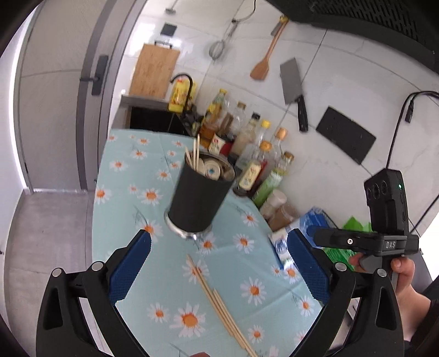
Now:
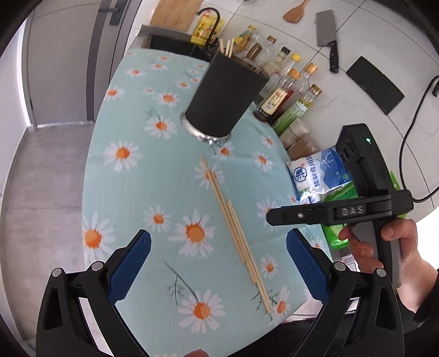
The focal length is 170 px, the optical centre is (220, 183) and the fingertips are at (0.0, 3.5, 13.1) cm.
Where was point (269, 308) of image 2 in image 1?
out of view
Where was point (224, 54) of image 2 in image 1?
[190, 166]
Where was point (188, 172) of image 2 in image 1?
[178, 271]
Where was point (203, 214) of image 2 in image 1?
[194, 305]
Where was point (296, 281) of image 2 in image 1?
[284, 339]
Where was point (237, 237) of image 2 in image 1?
[224, 318]
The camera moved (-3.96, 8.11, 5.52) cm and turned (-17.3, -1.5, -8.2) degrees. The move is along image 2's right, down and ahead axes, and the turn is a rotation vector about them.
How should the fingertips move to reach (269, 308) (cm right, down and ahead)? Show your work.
In image 1: out of view, so can't triangulate
Estimated depth: about 19.7 cm
Right of the camera: about 7.3 cm
Down from the camera: about 18.8 cm
Offset = (right, down, depth) - fingertips = (7.3, 18.8, 19.7) - (0.0, 3.5, 13.1) = (7.3, 15.3, 6.6) cm
Would closing now pinch that exact spot? no
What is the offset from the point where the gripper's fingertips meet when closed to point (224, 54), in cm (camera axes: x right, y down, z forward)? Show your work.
In image 1: (190, 166)
Lens distortion: too large to triangulate
Estimated depth: about 20.8 cm
Right of the camera: about 0.5 cm
Down from the camera: about -20.0 cm
Offset = (right, down, depth) - fingertips = (0.5, -20.0, 20.8) - (0.0, 3.5, 13.1) = (0.5, -23.5, 7.7) cm
Would closing now pinch that exact spot? no
